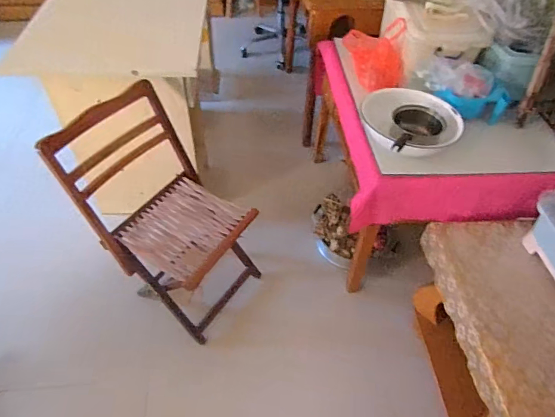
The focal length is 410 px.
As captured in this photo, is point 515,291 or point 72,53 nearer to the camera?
point 515,291

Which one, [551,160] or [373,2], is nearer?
[551,160]

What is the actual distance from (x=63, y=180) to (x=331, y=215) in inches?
40.53

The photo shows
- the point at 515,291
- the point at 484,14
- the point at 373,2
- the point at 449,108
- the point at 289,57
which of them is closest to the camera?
the point at 515,291

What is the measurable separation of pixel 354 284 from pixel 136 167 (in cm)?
101.1

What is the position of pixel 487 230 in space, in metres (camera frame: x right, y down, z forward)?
(0.634, 0.068, 1.249)

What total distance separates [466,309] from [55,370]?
1511 millimetres

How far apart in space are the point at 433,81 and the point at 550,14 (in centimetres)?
38.3

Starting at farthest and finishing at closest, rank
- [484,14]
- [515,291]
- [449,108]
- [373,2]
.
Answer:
[373,2], [484,14], [449,108], [515,291]

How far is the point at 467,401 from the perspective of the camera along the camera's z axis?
4.228ft

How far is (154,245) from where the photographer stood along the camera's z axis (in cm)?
134.4

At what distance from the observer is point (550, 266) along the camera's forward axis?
1.14 metres

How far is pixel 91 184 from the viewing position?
4.061 ft

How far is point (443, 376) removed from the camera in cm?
139.9

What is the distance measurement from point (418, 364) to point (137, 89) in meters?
1.36

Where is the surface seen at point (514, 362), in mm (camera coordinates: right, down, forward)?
(574, 373, 998)

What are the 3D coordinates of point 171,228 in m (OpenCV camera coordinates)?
(-0.352, 0.066, 1.372)

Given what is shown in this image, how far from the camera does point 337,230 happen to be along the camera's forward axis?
1695mm

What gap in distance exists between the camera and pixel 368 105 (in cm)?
124.8

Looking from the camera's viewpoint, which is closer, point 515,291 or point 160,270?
point 515,291

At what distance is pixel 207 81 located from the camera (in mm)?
2408

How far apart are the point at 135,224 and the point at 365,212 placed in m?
0.74

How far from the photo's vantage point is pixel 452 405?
1.34 metres
